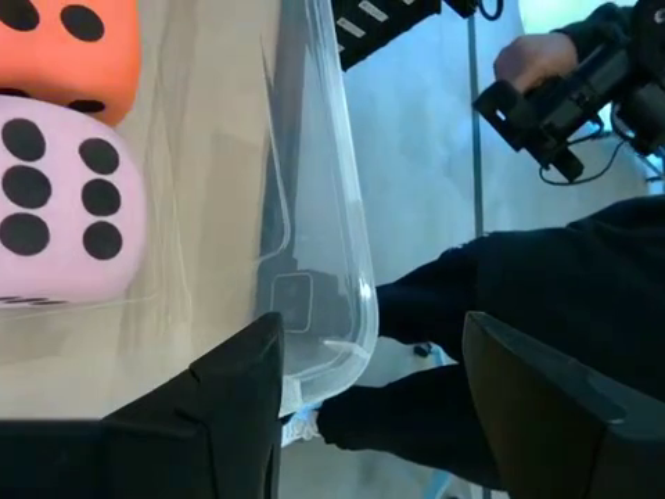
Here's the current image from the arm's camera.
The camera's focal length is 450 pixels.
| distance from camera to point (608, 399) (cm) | 6.5 |
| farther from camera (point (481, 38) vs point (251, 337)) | point (481, 38) |
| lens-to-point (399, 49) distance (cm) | 167.0 |
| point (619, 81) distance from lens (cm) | 35.1 |
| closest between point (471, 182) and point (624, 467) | point (624, 467) |
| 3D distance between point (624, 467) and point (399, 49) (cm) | 180.2 |
